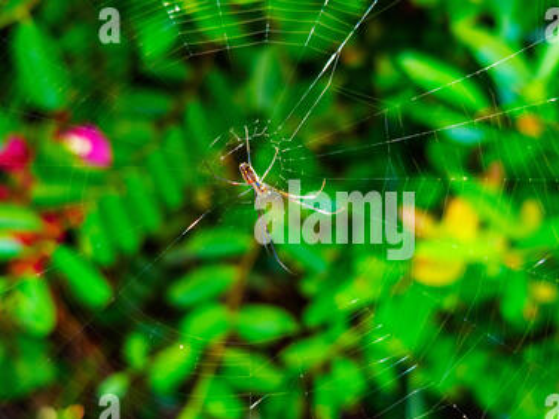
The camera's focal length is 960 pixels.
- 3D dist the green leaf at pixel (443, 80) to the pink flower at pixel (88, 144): 13.3 cm
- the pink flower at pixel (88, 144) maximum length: 1.9 cm
